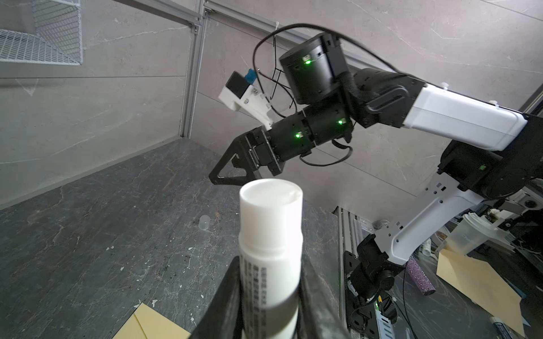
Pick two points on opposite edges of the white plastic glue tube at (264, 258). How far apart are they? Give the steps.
Physical size ≈ 2.2 cm
Edges: (241, 258), (300, 258)
Apparent size = 300 - 241 = 59 px
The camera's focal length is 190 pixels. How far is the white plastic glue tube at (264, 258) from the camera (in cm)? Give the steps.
Depth = focal length × physical size / apparent size = 190 × 2.2 / 59 = 7.1 cm
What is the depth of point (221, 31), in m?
0.68
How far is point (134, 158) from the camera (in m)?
0.60
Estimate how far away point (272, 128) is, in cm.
28.0
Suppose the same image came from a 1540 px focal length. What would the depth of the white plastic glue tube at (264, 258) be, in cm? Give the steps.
Depth = focal length × physical size / apparent size = 1540 × 2.2 / 59 = 57.4 cm
